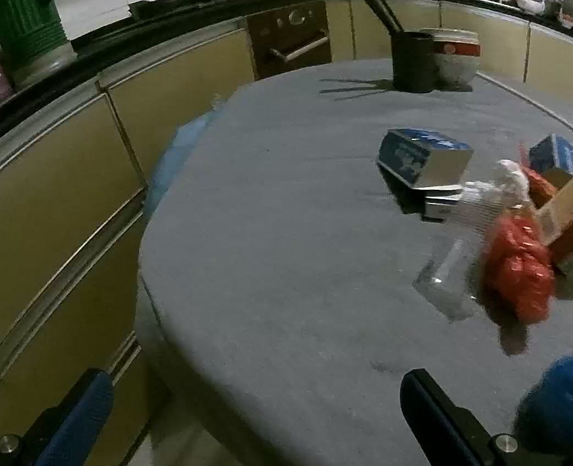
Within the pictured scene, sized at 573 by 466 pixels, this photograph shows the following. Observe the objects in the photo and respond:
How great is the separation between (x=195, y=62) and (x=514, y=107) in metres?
0.606

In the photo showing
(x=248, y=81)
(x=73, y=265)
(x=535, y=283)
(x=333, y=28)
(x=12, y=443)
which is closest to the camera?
(x=12, y=443)

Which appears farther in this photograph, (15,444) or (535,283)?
(535,283)

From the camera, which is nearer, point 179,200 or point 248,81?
point 179,200

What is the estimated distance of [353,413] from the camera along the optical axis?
0.558ft

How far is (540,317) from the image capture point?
174 millimetres

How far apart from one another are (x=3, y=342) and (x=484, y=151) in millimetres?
694

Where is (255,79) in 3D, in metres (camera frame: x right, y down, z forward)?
(-0.069, -0.391, 0.791)

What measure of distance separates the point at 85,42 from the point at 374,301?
3.714 feet

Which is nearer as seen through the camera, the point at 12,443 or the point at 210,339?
the point at 12,443

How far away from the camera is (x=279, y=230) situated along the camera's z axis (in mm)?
289

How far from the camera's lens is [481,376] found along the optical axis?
0.571ft

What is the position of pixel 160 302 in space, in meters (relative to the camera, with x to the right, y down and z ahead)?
(-0.098, 0.053, 0.245)

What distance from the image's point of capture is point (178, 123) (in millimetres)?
594

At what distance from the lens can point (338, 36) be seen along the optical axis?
1402mm

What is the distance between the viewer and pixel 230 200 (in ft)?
1.081

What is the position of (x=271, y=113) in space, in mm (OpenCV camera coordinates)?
(-19, -178, 484)

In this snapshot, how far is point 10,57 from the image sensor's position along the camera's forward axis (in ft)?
1.259

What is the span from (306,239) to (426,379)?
0.187 metres

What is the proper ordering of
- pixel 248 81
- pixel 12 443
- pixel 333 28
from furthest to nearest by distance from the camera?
pixel 333 28, pixel 248 81, pixel 12 443

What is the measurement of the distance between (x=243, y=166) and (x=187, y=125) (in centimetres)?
17.2

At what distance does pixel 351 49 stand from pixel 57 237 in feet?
5.170

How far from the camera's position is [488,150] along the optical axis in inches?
14.52
